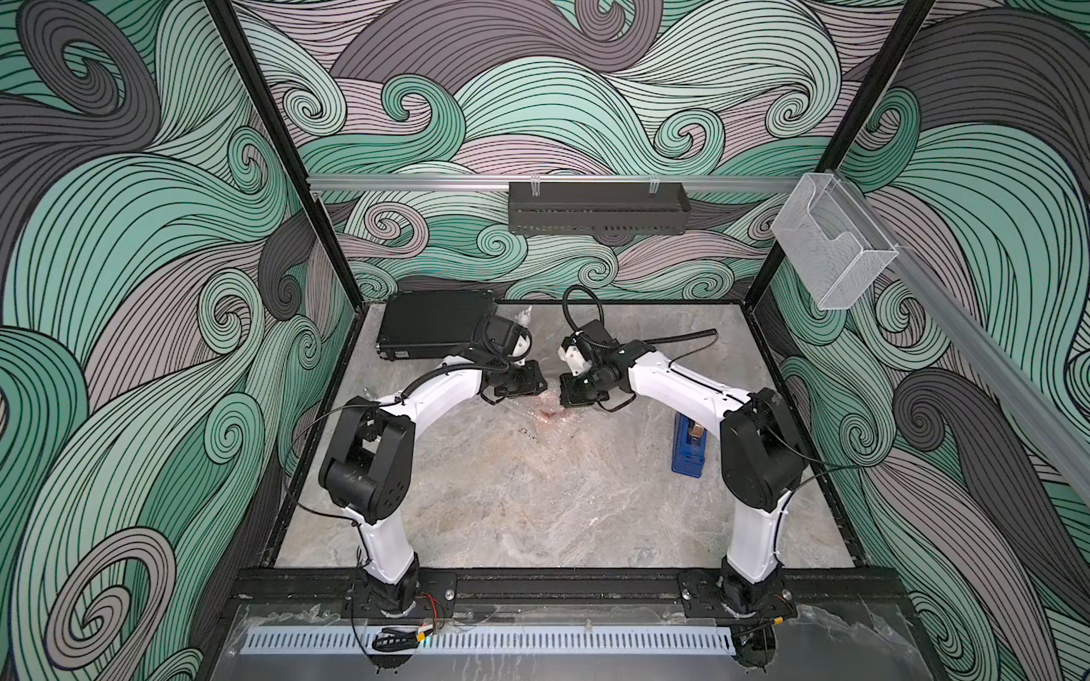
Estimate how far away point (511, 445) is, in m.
0.943
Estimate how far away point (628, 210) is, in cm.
96.8
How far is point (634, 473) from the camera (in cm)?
90.4
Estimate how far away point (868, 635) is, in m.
0.706
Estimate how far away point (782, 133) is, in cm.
89.0
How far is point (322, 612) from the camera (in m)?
0.726
